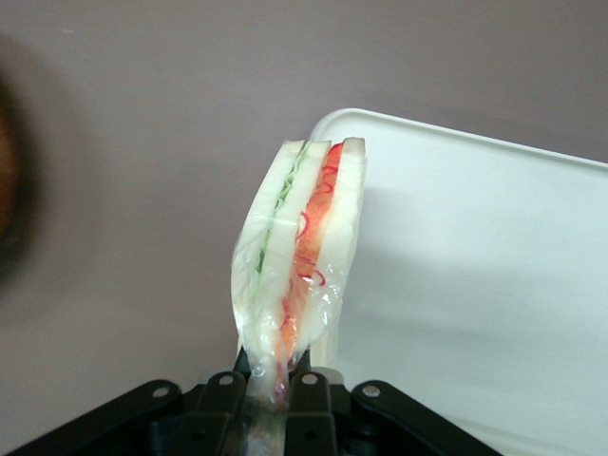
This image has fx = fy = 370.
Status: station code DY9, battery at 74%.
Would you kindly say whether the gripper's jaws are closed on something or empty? Closed on a wrapped sandwich
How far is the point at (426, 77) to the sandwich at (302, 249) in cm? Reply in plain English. Estimated: 23.2 centimetres.
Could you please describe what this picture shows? A black gripper is holding a sandwich in clear plastic wrapping beside a pale tray on a grey surface.
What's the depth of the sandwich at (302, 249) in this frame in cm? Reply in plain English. I'd estimate 14.3 centimetres.
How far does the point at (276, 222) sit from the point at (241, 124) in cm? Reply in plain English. Approximately 20.4 centimetres.
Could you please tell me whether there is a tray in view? Yes, there is.
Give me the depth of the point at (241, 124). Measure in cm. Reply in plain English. The depth is 32.5 centimetres.
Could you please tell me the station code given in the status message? The station code is DY9.
